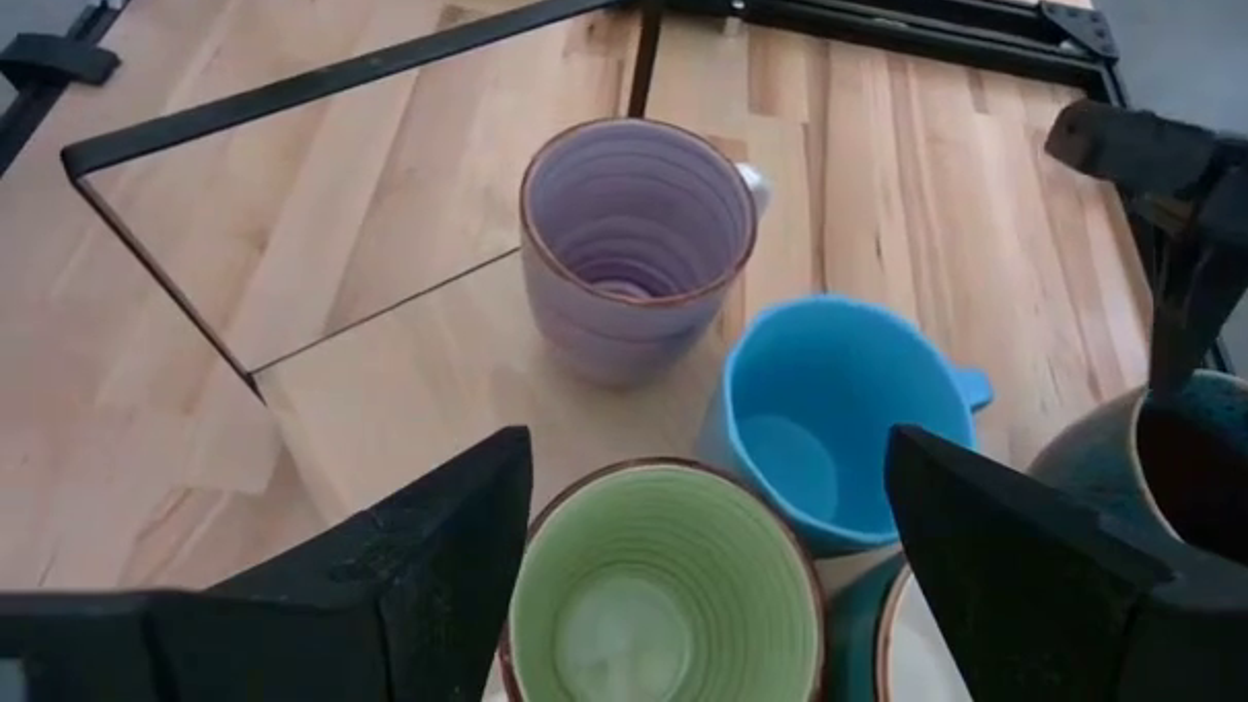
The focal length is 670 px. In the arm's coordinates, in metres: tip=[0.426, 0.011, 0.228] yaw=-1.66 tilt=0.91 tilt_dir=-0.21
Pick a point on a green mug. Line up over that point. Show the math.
Green mug: pixel (660, 600)
Spot straight below the gripper: (609, 620)
Offset right in the picture ≈ 0.020 m
Offset up in the picture ≈ 0.009 m
Picture right, in the arm's axes = (cos(yaw), sin(yaw)) = (cos(-1.66), sin(-1.66)) = (-0.089, -0.996)
Picture up, in the arm's axes = (-sin(yaw), cos(yaw)) = (0.996, -0.089)
Move = offset right · picture right + offset up · picture up = 0.020 · (-0.089, -0.996) + 0.009 · (0.996, -0.089) = (0.007, -0.021) m
Target = tip + move = (0.426, 0.011) + (0.007, -0.021) = (0.433, -0.010) m
Distance to move = √(0.007² + (-0.021)²) = 0.022 m
Lined up already (within 0.02 m)? 0.022 ≥ 0.02, so no
